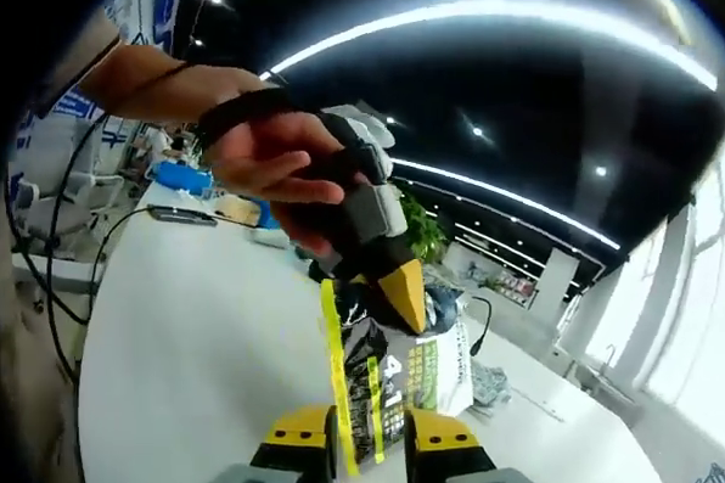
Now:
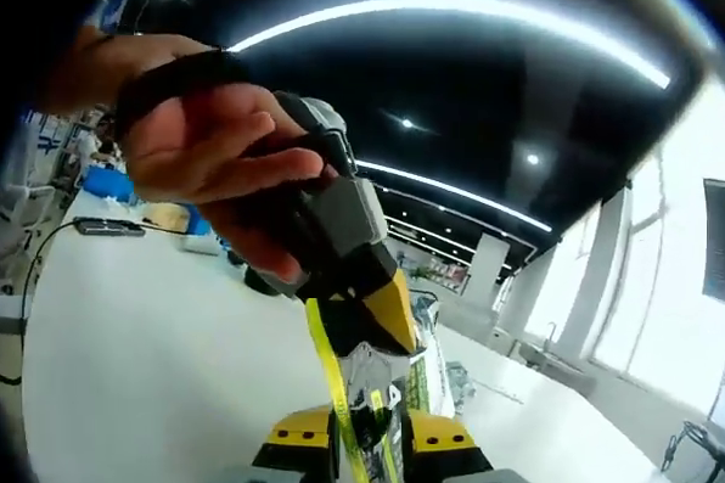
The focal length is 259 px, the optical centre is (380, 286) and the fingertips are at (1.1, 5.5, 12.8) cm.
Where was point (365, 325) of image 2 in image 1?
[379, 304]
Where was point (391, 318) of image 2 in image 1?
[399, 299]
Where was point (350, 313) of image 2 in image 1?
[368, 292]
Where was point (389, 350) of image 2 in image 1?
[400, 330]
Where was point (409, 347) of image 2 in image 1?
[415, 327]
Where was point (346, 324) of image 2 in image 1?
[362, 302]
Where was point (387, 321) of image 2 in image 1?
[397, 302]
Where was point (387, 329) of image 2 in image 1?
[397, 308]
